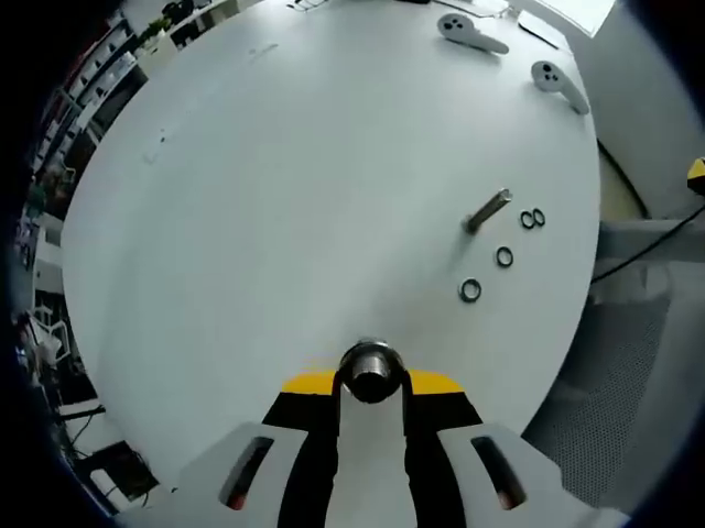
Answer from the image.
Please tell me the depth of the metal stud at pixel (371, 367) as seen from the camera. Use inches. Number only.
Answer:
4.3
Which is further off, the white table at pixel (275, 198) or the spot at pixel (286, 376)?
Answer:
white table at pixel (275, 198)
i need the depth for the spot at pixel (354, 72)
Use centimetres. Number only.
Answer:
21.8
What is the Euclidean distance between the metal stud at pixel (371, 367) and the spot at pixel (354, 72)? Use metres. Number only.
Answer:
0.319
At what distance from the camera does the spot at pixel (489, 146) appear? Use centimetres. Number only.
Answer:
19.5
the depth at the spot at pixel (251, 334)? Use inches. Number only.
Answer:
6.6
